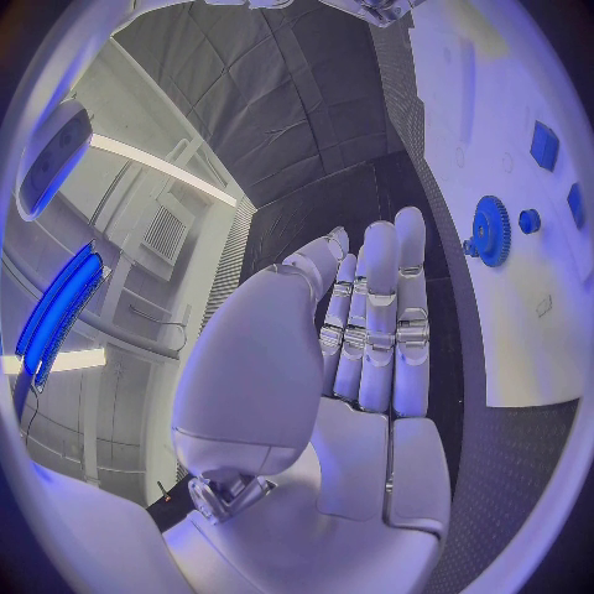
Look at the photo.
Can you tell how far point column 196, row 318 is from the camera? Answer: 1526 mm
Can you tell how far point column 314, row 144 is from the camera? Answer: 1028 mm
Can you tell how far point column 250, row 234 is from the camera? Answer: 1374 mm
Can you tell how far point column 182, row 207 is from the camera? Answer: 1602 mm
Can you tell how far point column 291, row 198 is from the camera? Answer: 1289 mm
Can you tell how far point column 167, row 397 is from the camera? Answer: 1260 mm
